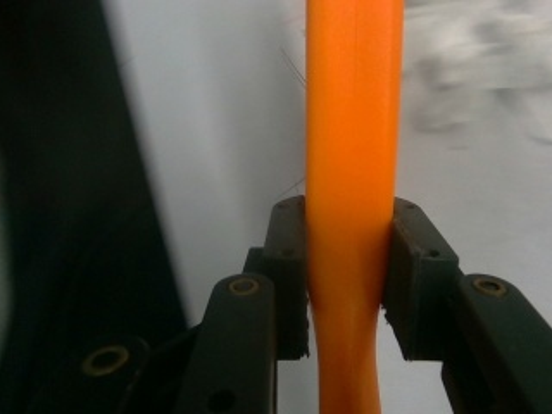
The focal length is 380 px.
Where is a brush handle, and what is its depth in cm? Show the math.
Position in the image: (354, 173)
Endpoints: (305, 206), (392, 207)
Span in the image = √((392 − 305)² + (207 − 206)²) = 87 px
Physical span ≈ 2.1 cm
Distance from the camera = focal length × physical span ÷ span in the image = 380 × 2.1 ÷ 87 = 9.2 cm
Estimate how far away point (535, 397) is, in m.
0.047
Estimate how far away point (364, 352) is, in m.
0.096
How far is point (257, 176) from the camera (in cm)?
19.1
